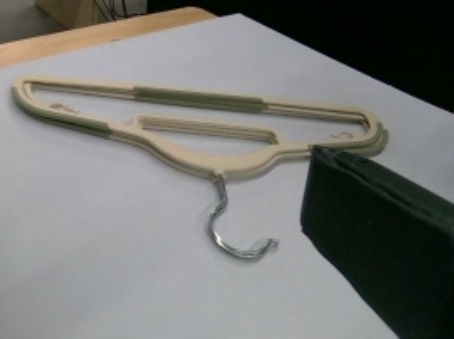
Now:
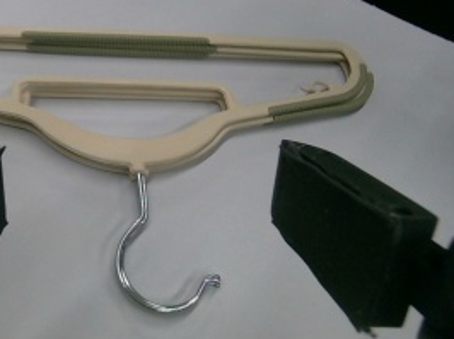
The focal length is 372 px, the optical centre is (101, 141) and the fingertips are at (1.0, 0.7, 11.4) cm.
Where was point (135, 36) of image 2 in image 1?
[210, 94]
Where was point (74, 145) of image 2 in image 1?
[176, 157]
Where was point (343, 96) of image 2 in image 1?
[365, 142]
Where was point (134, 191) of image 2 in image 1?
[216, 188]
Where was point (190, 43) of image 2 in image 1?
[249, 101]
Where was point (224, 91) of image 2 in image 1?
[275, 132]
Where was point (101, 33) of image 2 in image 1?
[186, 90]
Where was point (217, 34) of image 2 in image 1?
[268, 96]
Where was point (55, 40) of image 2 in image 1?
[156, 92]
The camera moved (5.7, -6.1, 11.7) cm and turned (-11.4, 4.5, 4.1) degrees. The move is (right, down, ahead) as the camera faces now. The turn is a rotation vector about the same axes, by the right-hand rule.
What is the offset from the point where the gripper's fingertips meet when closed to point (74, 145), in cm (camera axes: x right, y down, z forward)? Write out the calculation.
Same point in image 1: (176, 157)
Lens distortion: small
Without the rotation = (176, 157) rotated by (11.4, -4.5, -4.1) degrees = (145, 78)
Parallax in x = 145 − 74 = 71 px
Pixels from centre = 145 − 101 = 44 px
Depth = (focal length × move right − pixels from centre × move ahead) ÷ parallax = (372 × 5.7 − 44 × 11.7) ÷ 71 = (2120.4 − 514.8) ÷ 71 = 1605.6 ÷ 71 = 22.6 cm
Right of the camera = (x − centre x) × depth ÷ focal length = (74 − 101) × 22.6 ÷ 372 = -1.6 cm
Down from the camera = (y − centre y) × depth ÷ focal length = (145 − 141) × 22.6 ÷ 372 = 0.2 cm
From the fingertips = (right, down, depth) − fingertips = (-1.6, 0.2, 22.6) − (1.0, 0.7, 11.4) = (-2.6, -0.5, 11.2) cm
If I closed now, would that point be between the fingertips? no
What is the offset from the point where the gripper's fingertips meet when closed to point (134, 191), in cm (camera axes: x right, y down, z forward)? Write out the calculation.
Same point in image 1: (216, 188)
Lens distortion: small
Without the rotation = (216, 188) rotated by (11.4, -4.5, -4.1) degrees = (185, 106)
Parallax in y = 106 − 191 = -85 px
Pixels from centre = 106 − 141 = -35 px
Depth = (focal length × move down − pixels from centre × move ahead) ÷ parallax = (372 × (-6.1) − (-35) × 11.7) ÷ (-85) = (-2269.2 − (-409.5)) ÷ (-85) = -1859.7 ÷ (-85) = 21.9 cm
Right of the camera = (x − centre x) × depth ÷ focal length = (134 − 101) × 21.9 ÷ 372 = 1.9 cm
Down from the camera = (y − centre y) × depth ÷ focal length = (191 − 141) × 21.9 ÷ 372 = 2.9 cm
From the fingertips = (right, down, depth) − fingertips = (1.9, 2.9, 21.9) − (1.0, 0.7, 11.4) = (0.9, 2.2, 10.5) cm
If I closed now, would that point be between the fingertips? no
